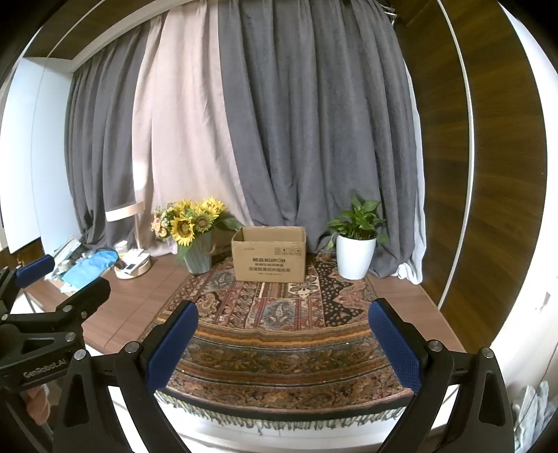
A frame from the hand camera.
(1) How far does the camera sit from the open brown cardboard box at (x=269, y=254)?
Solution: The depth is 66.8 cm.
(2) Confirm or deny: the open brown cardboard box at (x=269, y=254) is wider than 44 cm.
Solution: Nope.
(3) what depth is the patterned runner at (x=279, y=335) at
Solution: Maybe 48.6 cm.
